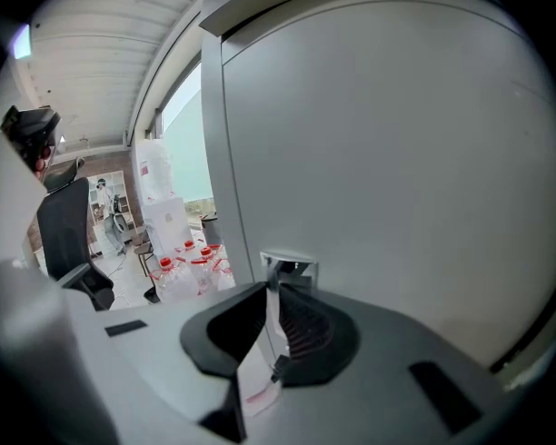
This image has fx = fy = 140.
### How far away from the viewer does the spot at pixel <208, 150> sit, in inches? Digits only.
3.6

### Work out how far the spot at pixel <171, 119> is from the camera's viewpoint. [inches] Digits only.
58.1

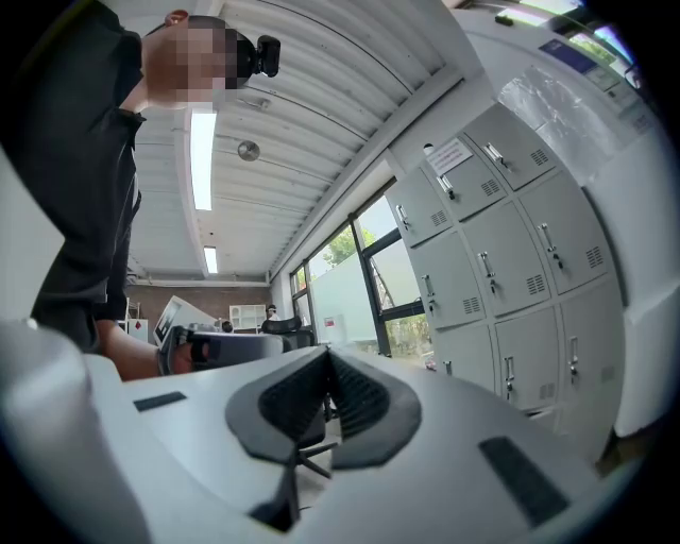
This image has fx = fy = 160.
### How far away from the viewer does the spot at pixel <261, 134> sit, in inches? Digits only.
51.4

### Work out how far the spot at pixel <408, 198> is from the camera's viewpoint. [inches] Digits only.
33.7

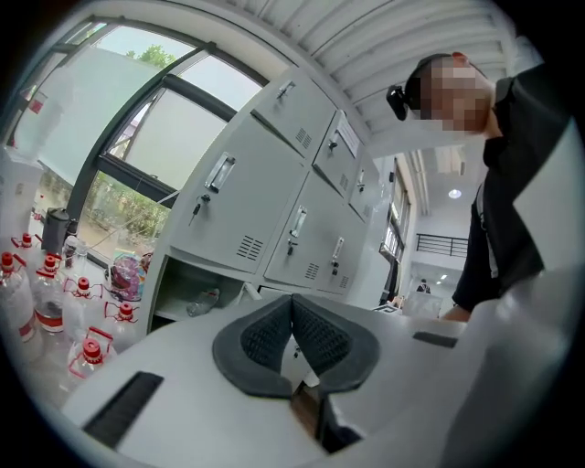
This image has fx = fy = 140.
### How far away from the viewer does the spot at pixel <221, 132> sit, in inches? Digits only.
12.8

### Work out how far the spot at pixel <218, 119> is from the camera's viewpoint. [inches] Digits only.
35.9

